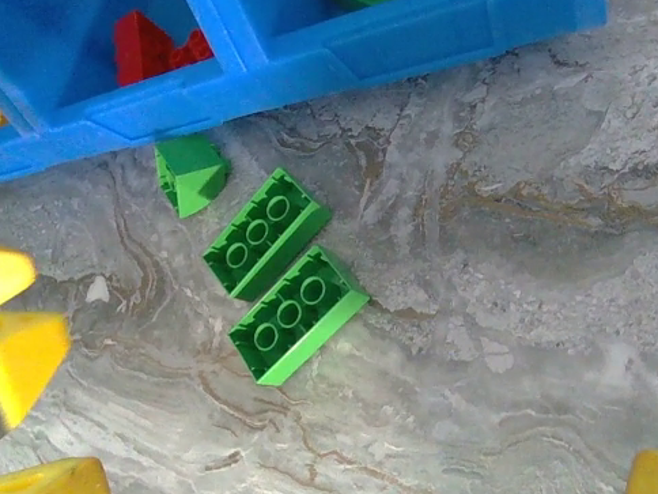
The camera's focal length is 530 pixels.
### If I put my fingers on the right side of the green brick at <314, 300>, from the camera's view, are they between the green brick at <314, 300> and the red lego at <142, 46>?
no

### If the green lego at <193, 170> were moved to the opposite side of the gripper, would it then be to the left of the gripper from the camera's view?
no

### Would turning the camera to the left make the red lego at <142, 46> drift toward the edge of the frame?
no

### If you pan a magnifier upward starting at the photo's bottom edge, which of the green brick at <314, 300> or the red lego at <142, 46> does it pass over first?
the green brick

### If you edit the photo so the green brick at <314, 300> and the green lego at <193, 170> trade places, would the green lego at <193, 170> then be on the right or left of the green brick at <314, 300>?
right

